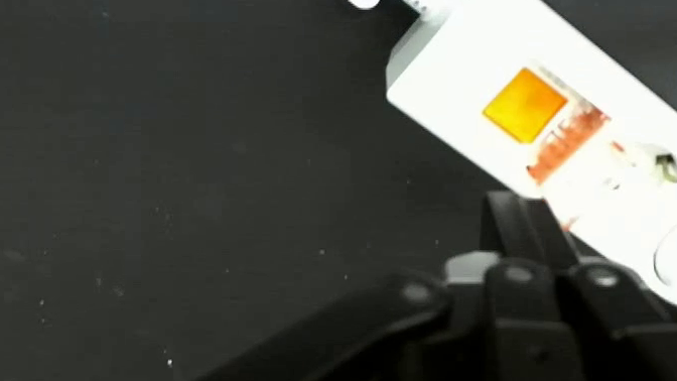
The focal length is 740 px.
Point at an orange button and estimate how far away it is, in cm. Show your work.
Location: (524, 104)
Edge pixels: (503, 131), (545, 81)
Size in the image = √((545 − 503)² + (131 − 81)²) = 65 px
True size ≈ 2.1 cm
Distance from the camera = focal length × true size ÷ size in the image = 740 × 2.1 ÷ 65 = 23.9 cm
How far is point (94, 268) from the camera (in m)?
0.33
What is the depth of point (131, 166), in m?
0.30
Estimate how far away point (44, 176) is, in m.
0.30
